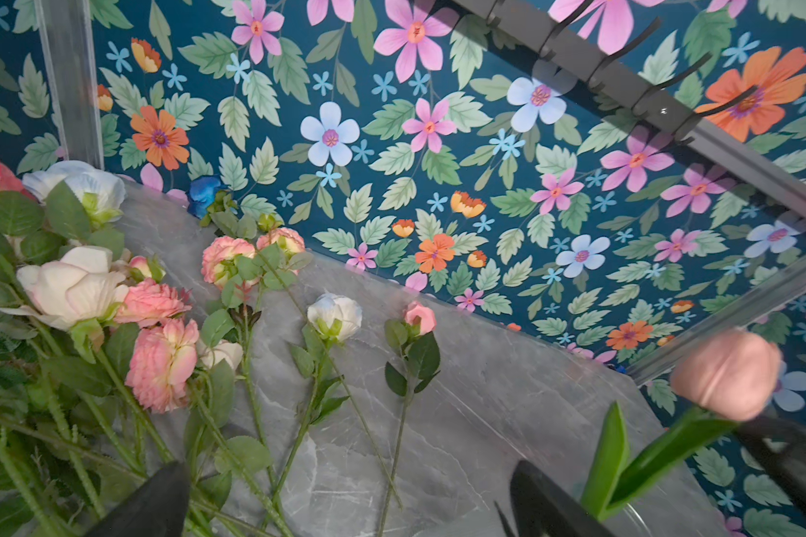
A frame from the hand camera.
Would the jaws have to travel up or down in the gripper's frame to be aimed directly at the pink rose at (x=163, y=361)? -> Down
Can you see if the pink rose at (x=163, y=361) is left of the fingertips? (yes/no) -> Yes
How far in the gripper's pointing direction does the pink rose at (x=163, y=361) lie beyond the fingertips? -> 15.7 centimeters
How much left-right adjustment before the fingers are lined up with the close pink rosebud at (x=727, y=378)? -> 15.7 centimeters to the right
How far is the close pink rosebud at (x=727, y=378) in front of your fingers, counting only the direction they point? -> 4.5 centimeters
